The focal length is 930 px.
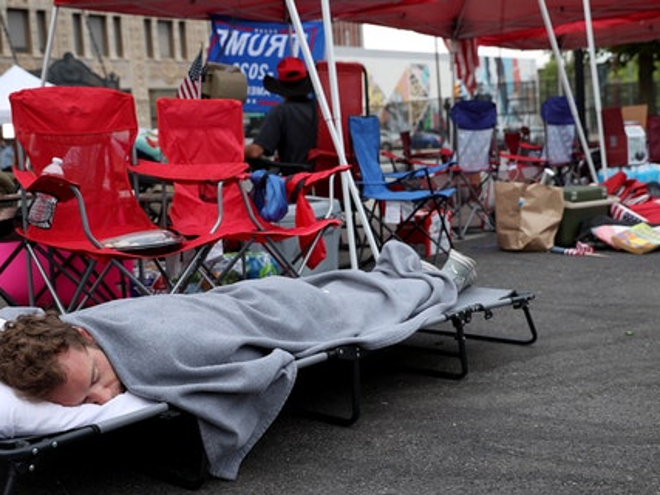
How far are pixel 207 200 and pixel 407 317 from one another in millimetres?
2377

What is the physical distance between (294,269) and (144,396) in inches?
89.3

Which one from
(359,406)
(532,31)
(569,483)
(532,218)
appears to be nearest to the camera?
(569,483)

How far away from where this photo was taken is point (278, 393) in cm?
299

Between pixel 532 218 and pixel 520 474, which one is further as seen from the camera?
pixel 532 218

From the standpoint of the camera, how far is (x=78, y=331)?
273 centimetres

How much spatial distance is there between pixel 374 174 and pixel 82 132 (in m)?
2.71

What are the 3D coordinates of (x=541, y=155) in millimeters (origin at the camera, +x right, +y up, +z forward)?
(2803, 1217, 12370)

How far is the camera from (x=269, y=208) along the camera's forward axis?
5.17 metres

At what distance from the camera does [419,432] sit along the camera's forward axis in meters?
3.23

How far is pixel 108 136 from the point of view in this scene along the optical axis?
5167 millimetres

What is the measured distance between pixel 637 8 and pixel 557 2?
103 cm

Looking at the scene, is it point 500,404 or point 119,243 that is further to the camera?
point 119,243

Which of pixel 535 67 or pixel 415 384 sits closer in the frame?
pixel 415 384

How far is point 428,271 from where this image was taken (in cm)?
406

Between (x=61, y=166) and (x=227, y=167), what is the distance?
876mm

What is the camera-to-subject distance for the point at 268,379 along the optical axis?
2896mm

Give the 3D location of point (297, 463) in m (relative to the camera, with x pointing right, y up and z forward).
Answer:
(-0.10, -0.69, 2.97)

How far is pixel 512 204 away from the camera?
25.5ft

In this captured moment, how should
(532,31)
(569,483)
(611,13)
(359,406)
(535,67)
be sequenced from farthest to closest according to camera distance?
(535,67) → (532,31) → (611,13) → (359,406) → (569,483)

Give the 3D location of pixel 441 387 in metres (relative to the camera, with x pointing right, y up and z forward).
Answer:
(0.45, -0.57, 3.77)

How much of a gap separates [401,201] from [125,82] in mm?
35127

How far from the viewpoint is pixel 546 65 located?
74.7m
